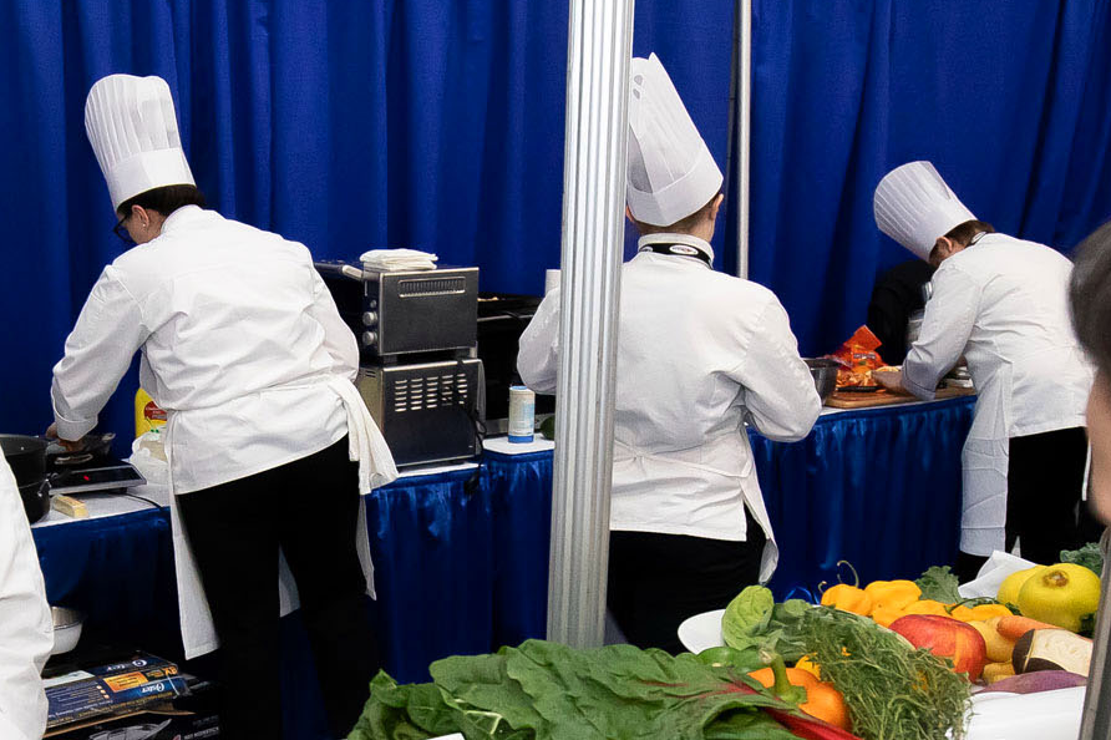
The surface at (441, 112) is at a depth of 431 centimetres.
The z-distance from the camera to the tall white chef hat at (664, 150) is 339 centimetres.
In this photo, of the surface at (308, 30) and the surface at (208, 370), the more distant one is the surface at (308, 30).
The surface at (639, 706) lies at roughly 163 centimetres from the camera.
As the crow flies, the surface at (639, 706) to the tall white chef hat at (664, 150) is 200 centimetres.
